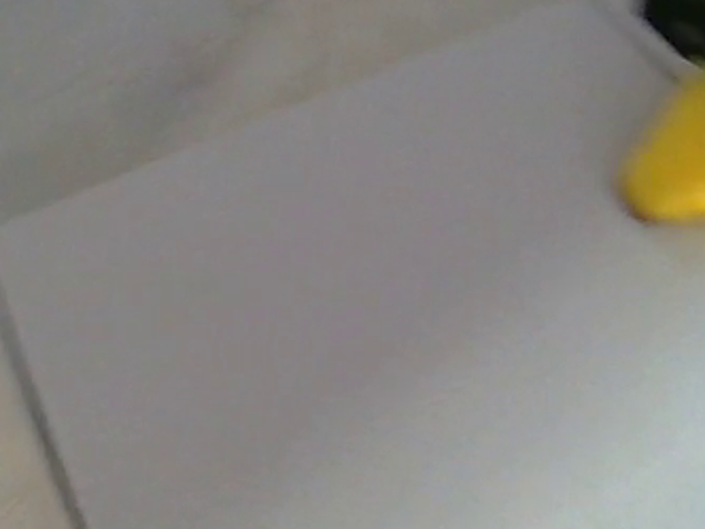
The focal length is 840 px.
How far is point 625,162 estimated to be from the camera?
0.225 meters

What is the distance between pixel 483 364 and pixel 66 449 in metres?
0.096

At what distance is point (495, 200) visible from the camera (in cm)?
21.5

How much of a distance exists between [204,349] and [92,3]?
5.55 inches

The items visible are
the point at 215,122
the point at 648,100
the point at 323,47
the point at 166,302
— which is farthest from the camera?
the point at 323,47

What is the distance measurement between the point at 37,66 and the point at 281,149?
0.301ft

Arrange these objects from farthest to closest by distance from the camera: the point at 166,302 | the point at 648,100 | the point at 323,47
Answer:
the point at 323,47
the point at 648,100
the point at 166,302

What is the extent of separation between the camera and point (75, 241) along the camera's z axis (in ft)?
0.681

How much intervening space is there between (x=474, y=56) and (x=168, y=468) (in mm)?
142

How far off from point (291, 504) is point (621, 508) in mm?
70

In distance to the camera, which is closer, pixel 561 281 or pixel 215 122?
pixel 561 281

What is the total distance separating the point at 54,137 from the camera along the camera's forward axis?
0.835 feet

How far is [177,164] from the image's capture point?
0.219 m

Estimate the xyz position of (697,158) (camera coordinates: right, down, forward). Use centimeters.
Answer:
(8.4, -2.6, 20.7)

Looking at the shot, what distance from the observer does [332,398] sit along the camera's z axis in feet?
0.612

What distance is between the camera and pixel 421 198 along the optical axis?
0.213m

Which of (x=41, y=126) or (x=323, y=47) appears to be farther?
(x=323, y=47)

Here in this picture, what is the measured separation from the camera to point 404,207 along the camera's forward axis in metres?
0.211

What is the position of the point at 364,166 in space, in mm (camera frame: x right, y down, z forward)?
(3, -25, 218)

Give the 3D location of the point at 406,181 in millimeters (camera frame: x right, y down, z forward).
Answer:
(14, -21, 215)

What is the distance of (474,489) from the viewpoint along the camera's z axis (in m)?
0.177

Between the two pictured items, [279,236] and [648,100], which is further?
[648,100]

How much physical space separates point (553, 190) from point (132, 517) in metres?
0.130
